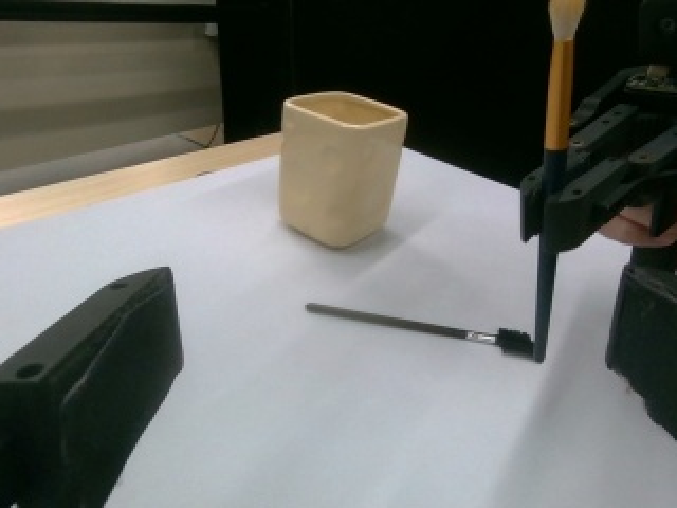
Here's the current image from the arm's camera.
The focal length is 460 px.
Input: point (x=426, y=386) or point (x=284, y=66) nearer to camera
Output: Point (x=426, y=386).
Input: Of point (x=597, y=216) and point (x=627, y=437), which sits deeper in the scene?
Output: Point (x=627, y=437).
Input: Please compute the straight-line distance between point (x=553, y=394) and point (x=597, y=216). Answer in cm.
Output: 15.7 centimetres.
Input: Report the depth value at point (x=409, y=470). Answer in cm.
Output: 22.9 centimetres.
Input: What's the z-distance of point (x=111, y=134) from the camera (cm)?
Output: 149.1 centimetres.
